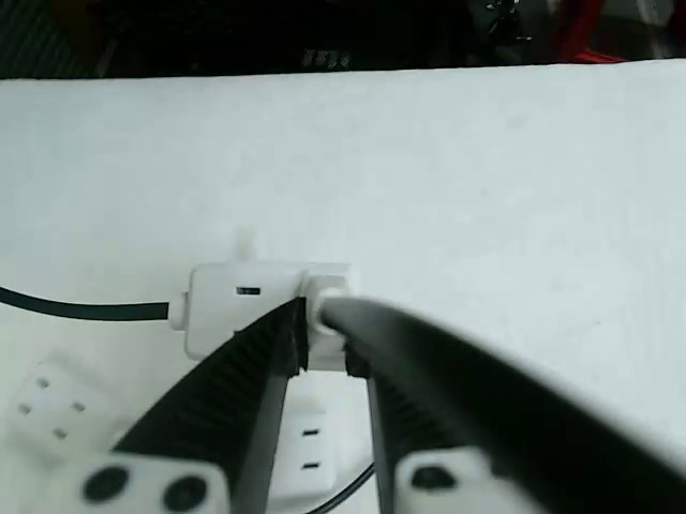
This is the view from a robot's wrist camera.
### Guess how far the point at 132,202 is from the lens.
About 0.291 meters.

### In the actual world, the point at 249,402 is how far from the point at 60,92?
0.345 meters or so.

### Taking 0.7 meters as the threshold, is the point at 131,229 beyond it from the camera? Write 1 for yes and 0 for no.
0

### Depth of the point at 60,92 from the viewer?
The point at 60,92 sits about 0.351 meters away.

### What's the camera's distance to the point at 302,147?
Roughly 0.295 meters.

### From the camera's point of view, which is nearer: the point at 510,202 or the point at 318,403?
The point at 318,403 is closer to the camera.

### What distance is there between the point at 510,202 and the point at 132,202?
0.216 meters

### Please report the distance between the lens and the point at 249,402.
It's roughly 0.094 meters from the lens.

